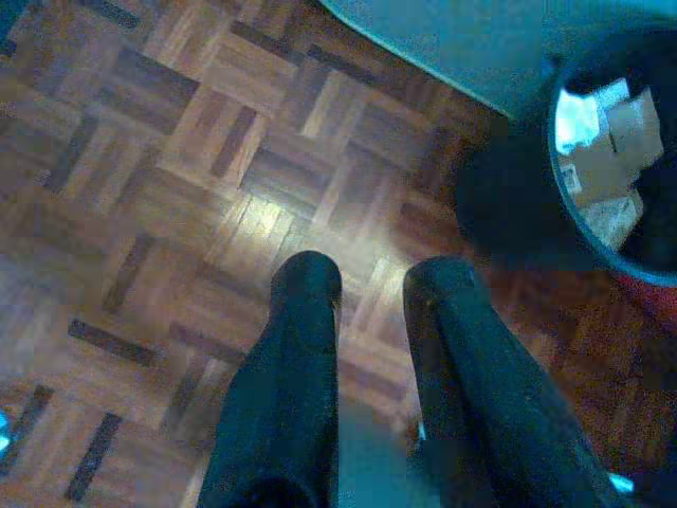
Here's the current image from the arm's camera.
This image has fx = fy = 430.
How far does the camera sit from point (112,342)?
58 centimetres.
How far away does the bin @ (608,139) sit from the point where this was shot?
53 centimetres, roughly.
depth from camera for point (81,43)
I'd estimate 61 centimetres.
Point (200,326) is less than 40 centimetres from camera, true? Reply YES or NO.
NO
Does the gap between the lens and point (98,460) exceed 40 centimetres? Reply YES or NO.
YES
